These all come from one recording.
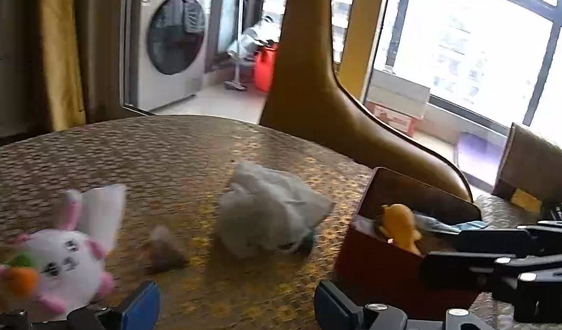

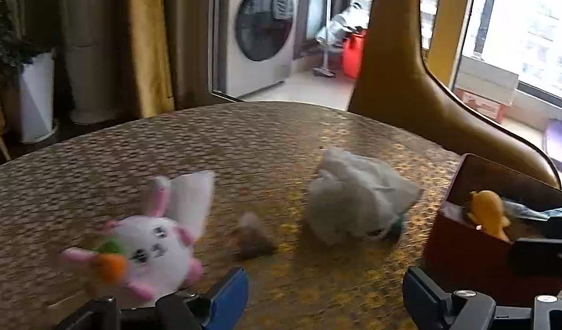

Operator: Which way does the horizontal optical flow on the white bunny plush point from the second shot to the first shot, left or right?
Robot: left
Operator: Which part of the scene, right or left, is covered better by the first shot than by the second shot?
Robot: right
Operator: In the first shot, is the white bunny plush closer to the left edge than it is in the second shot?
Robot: yes
